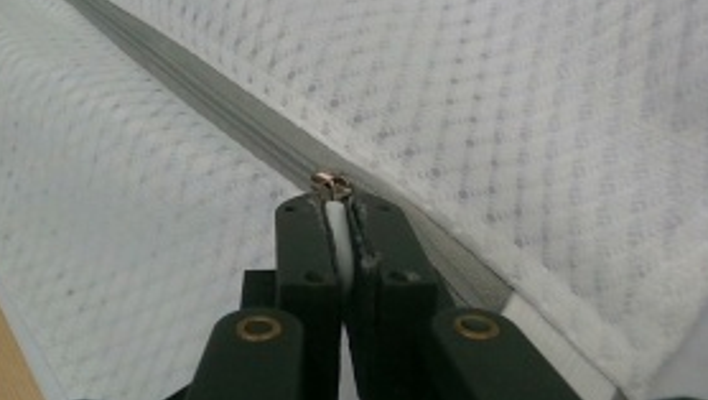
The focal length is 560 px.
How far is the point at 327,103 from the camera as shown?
157 millimetres

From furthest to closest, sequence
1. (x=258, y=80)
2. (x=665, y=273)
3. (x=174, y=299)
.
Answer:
1. (x=258, y=80)
2. (x=174, y=299)
3. (x=665, y=273)

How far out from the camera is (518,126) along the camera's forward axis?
0.462 ft

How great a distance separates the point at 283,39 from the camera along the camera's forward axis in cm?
16.9

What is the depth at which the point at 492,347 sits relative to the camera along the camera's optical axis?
0.216 ft

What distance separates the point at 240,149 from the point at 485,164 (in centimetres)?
6.8

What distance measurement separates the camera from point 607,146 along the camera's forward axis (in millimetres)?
133

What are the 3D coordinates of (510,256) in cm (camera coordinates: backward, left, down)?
(-11.5, -3.1, 1.1)

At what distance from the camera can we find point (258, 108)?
0.540ft

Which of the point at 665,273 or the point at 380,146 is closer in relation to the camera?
the point at 665,273

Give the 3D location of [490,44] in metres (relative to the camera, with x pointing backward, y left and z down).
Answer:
(-0.153, -0.036, -0.041)

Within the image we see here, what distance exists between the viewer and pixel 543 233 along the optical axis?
0.419 feet

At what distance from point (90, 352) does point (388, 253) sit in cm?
10.9

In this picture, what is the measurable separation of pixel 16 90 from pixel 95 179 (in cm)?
6.2

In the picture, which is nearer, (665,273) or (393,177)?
(665,273)

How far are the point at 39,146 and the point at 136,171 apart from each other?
48 millimetres

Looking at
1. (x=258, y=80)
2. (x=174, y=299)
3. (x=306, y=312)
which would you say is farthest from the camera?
(x=258, y=80)

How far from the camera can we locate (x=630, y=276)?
4.65 inches

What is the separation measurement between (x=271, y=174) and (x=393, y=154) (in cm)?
3.3

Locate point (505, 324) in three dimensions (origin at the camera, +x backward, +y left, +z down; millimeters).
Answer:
(-71, -19, 16)

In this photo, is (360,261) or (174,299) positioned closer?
(360,261)

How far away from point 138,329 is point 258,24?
0.10 metres

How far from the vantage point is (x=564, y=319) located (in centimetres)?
11.6
